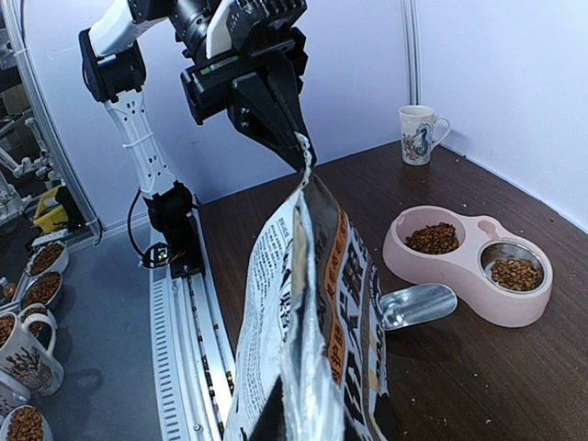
How far does the camera sit from point (253, 143), in millimetres?
Answer: Looks like 802 mm.
For this image, determine the depth of the white patterned mug located at (418, 134). [millimetres]
Answer: Its depth is about 708 mm.
how about point (225, 408), is it farther than 700 mm from the camera
Answer: no
